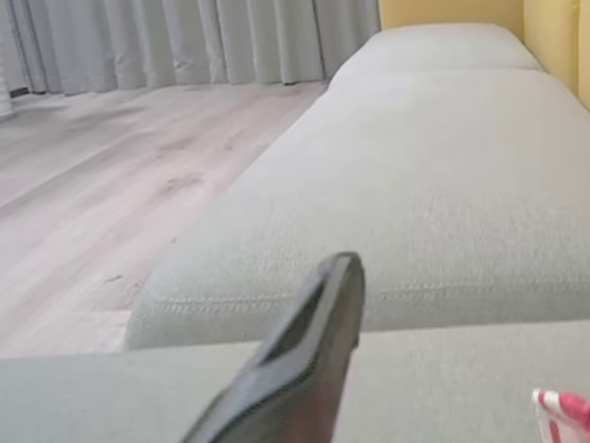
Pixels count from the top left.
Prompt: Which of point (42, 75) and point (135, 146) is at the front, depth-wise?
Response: point (135, 146)

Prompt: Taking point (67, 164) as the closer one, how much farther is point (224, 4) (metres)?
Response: about 1.20 m

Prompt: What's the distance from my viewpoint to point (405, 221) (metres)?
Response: about 0.66 m

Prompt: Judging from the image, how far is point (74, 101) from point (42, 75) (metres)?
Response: about 0.49 m

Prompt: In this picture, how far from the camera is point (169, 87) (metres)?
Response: about 3.93 m

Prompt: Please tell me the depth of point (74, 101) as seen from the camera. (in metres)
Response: about 3.75 m

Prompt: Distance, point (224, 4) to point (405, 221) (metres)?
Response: about 3.32 m

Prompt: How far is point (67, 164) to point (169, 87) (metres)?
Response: about 1.48 m

